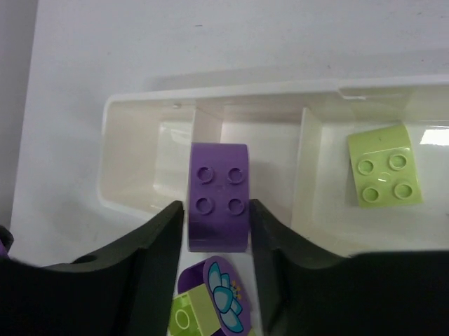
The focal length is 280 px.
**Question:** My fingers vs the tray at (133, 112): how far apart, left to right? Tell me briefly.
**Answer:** Should be 0.081 metres to the left.

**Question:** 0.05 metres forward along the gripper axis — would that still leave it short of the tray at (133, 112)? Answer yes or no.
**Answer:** Yes.

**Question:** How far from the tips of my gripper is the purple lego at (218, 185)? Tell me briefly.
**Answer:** 0.013 metres, roughly.

